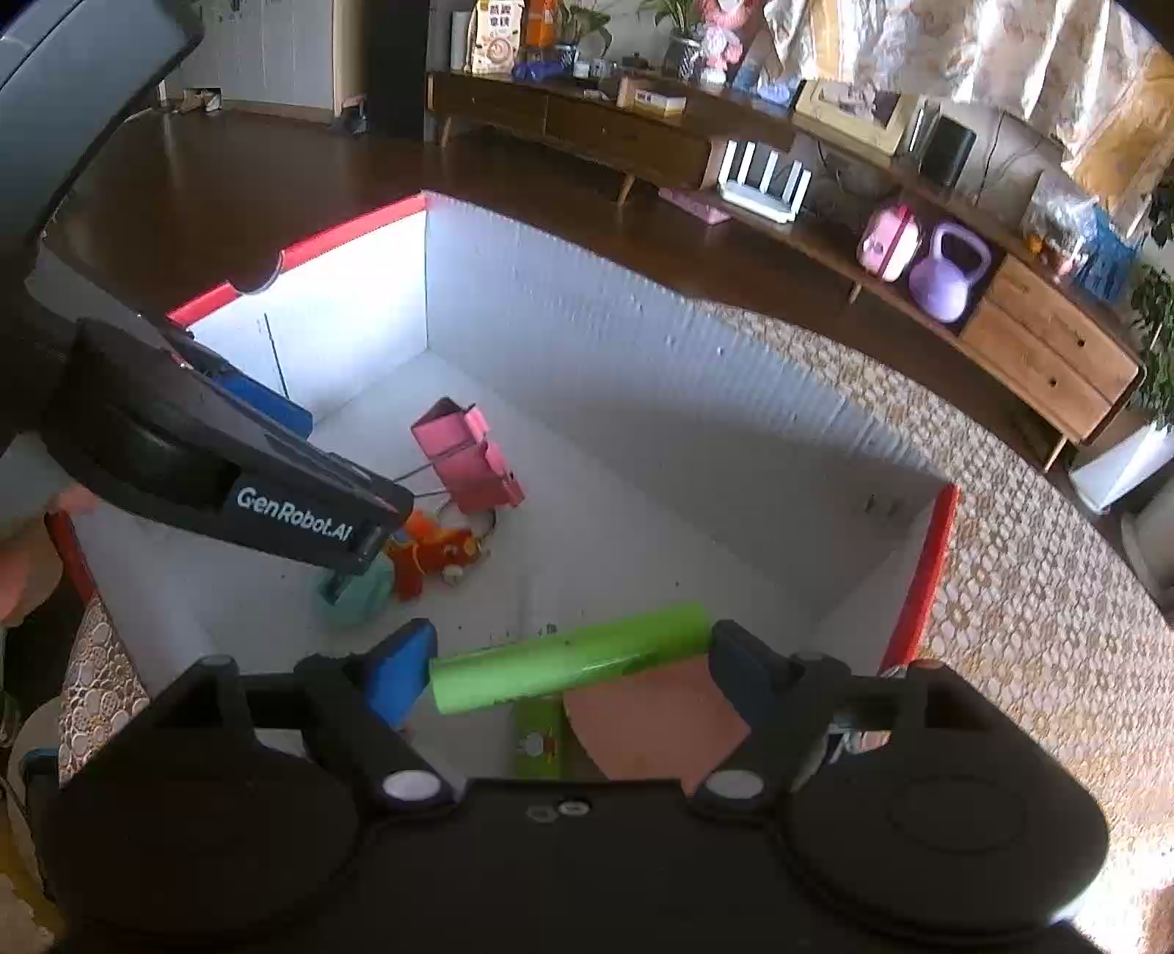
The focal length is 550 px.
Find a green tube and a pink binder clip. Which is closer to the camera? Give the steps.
Green tube: pixel (569, 657), depth ≈ 12.7 cm
Pink binder clip: pixel (470, 463), depth ≈ 22.9 cm
Depths: 12.7 < 22.9
Closer: green tube
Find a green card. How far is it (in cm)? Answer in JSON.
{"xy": [540, 738], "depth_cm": 18.3}
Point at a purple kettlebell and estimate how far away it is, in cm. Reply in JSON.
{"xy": [947, 276], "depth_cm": 109.1}
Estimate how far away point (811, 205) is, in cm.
145.2
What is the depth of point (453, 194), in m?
1.564
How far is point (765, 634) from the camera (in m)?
0.235
